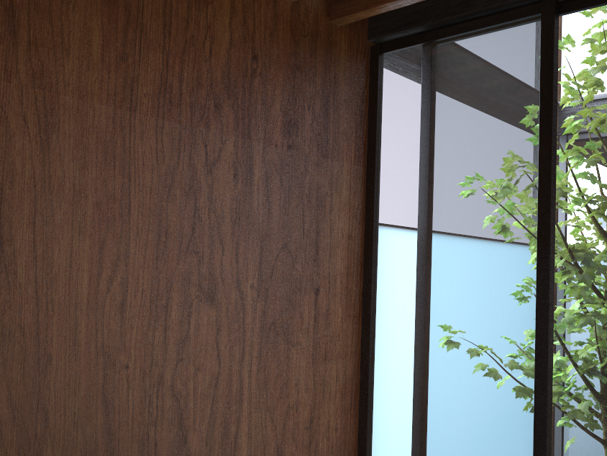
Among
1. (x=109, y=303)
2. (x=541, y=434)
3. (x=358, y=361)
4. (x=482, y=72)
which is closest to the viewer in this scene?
(x=109, y=303)

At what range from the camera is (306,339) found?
7.78ft

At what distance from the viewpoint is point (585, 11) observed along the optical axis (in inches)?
85.8

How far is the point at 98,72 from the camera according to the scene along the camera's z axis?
1.76 meters

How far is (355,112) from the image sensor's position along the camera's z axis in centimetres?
262

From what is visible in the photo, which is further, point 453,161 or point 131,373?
point 453,161

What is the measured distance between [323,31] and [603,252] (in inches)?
50.8

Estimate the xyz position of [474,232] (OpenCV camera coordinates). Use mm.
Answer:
(623, 16, 2336)

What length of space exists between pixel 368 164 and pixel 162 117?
3.36ft

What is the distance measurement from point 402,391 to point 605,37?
145 centimetres

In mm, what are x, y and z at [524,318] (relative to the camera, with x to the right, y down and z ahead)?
(756, 308, 2187)

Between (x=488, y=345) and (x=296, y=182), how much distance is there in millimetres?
901

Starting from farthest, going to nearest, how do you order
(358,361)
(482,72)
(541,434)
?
1. (358,361)
2. (482,72)
3. (541,434)

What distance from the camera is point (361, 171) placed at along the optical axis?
2.64 m

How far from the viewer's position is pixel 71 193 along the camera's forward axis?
5.55ft

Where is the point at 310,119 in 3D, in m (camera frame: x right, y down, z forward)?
(0.03, -0.41, 2.41)

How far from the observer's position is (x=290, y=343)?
2.31m

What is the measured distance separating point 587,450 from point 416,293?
0.79 m

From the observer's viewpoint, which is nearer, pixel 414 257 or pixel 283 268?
pixel 283 268

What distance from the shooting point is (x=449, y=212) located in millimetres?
2413

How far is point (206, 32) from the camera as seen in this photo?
205cm

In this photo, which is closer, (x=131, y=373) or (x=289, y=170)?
(x=131, y=373)

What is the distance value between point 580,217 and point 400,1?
3.21 feet
